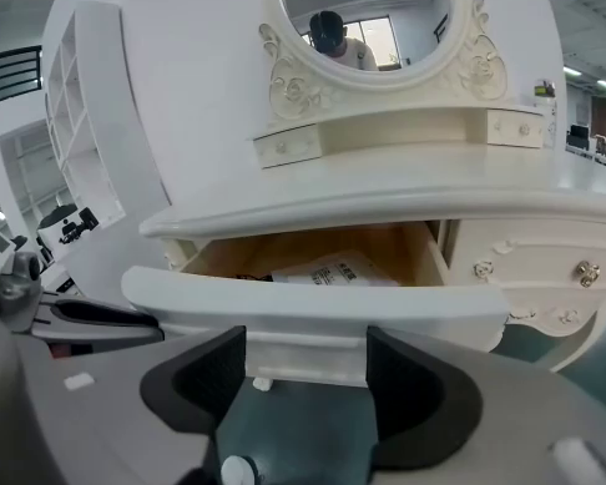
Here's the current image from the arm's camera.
<question>Checking: how far is pixel <410, 134> from pixel <261, 75> in inches?</question>
<answer>About 18.1 inches, straight-line.</answer>
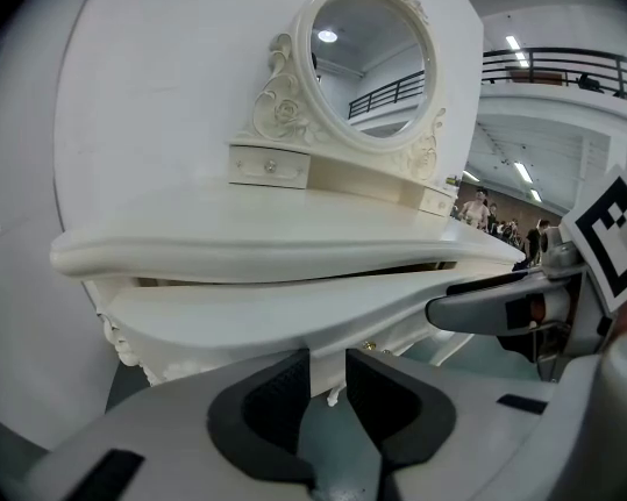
<question>Checking: how far is pixel <371, 290> from pixel <326, 150> in inches?</question>
<answer>About 18.3 inches, straight-line.</answer>
